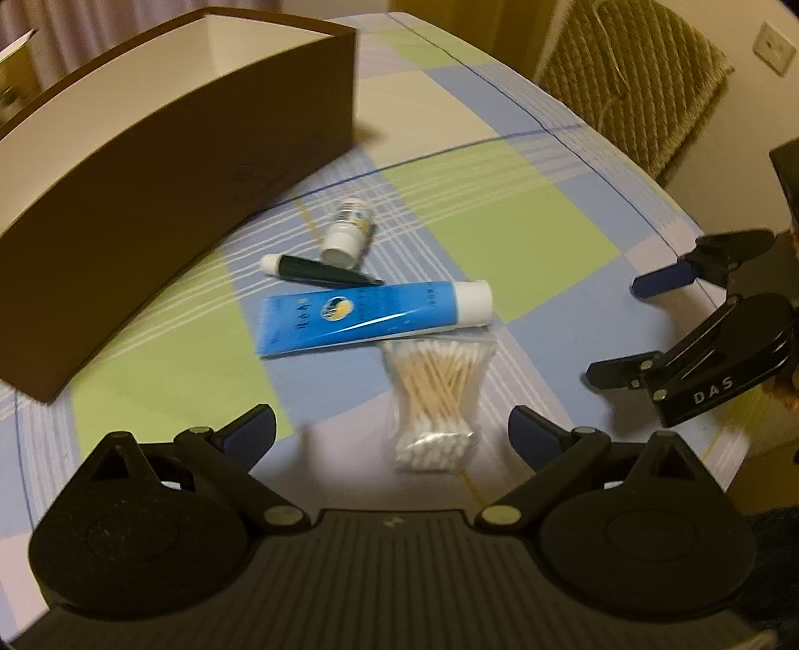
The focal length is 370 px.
1. Does the white cap @ column 474, row 303 stretch wider than 4.6cm? (Y/N)
N
2. Looking at this photo, what's the depth of the brown cardboard box @ column 165, row 149 in cm? Round it.
16
3. Which has more distance from the camera: the checked tablecloth @ column 499, row 210 or the white cap @ column 474, row 303?
checked tablecloth
